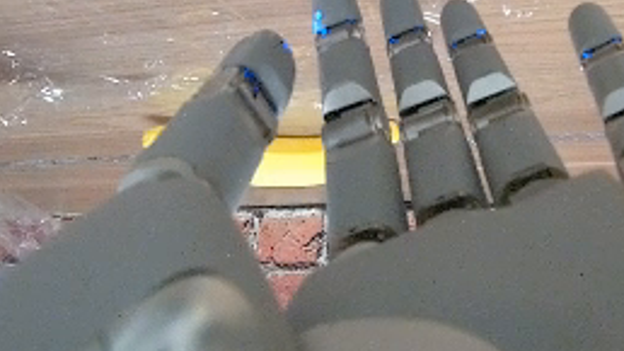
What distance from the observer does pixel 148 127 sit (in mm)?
408

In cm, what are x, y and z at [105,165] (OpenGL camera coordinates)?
(-18.4, 1.3, -53.0)

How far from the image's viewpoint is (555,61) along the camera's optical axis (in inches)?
10.40

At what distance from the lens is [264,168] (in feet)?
1.34

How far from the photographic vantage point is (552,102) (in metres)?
0.33

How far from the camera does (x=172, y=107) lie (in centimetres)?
36.2

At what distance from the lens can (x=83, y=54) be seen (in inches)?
11.35

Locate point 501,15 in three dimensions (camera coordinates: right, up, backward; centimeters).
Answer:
(8.4, 6.5, -22.2)

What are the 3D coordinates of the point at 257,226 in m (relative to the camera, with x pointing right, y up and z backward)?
(-0.065, -0.057, -0.748)

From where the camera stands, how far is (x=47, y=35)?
0.878ft

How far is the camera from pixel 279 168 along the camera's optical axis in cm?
40.9

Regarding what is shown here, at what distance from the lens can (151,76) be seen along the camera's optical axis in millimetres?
311
